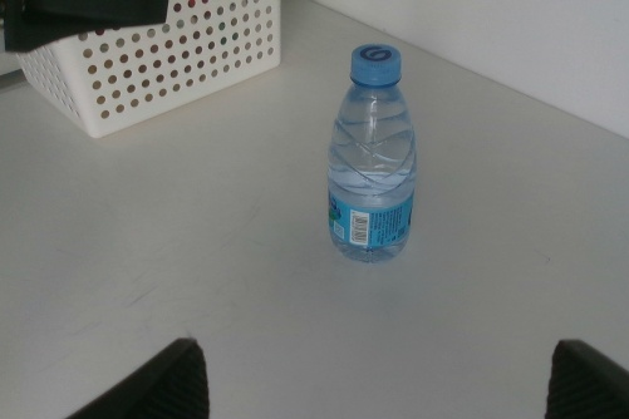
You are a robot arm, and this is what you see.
Width across the bottle @ (372, 163), please.
6.1 cm
Depth comparison between the dustbin @ (165, 63) and the bottle @ (372, 163): which is farther?
the dustbin
